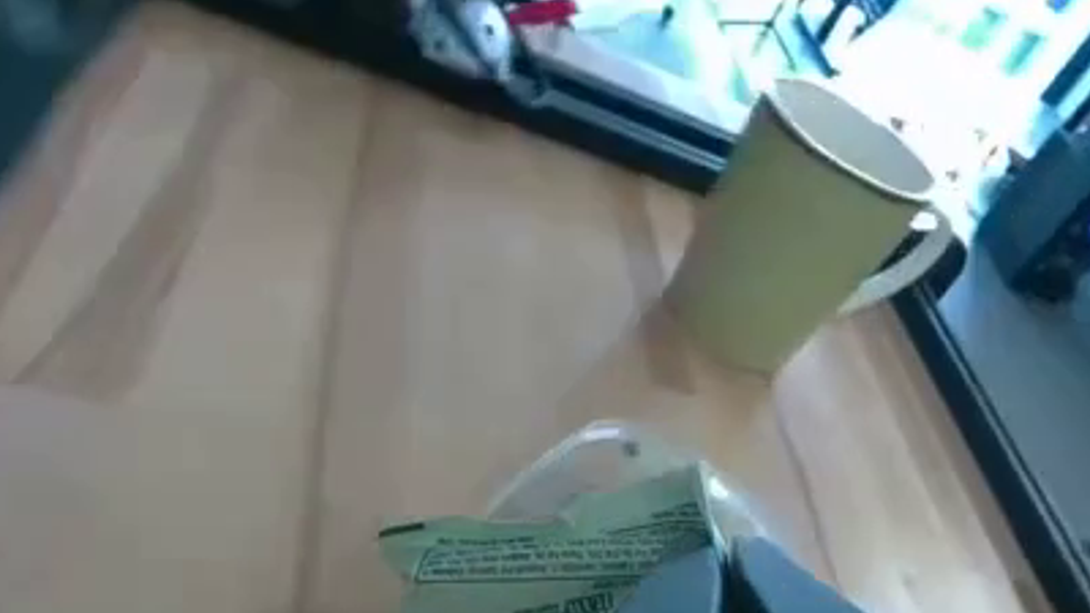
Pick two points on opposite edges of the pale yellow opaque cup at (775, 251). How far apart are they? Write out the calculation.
Physical size ≈ 13.7 cm
Edge pixels: (692, 335), (895, 133)
Size in the image = √((895 - 692)² + (335 - 133)²) = 286 px
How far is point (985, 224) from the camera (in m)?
3.472
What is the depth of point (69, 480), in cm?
24.8
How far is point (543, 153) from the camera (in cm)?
51.7
